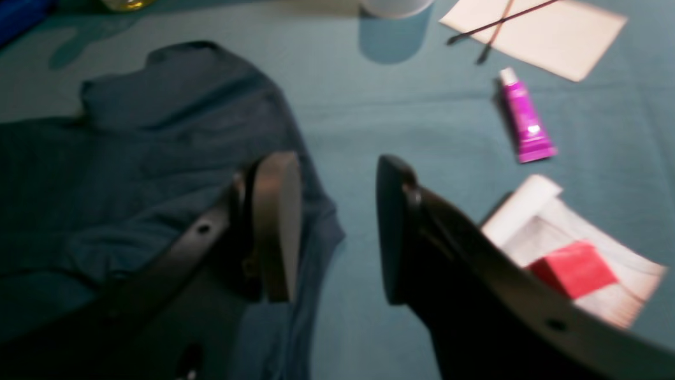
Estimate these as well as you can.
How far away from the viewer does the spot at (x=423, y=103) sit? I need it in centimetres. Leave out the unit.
32
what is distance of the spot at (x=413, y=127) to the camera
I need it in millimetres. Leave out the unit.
308
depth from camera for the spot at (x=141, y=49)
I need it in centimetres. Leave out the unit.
39
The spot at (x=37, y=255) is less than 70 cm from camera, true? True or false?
true
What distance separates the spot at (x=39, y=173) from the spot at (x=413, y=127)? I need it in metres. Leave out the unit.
0.36
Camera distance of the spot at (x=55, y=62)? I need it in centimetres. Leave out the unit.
39
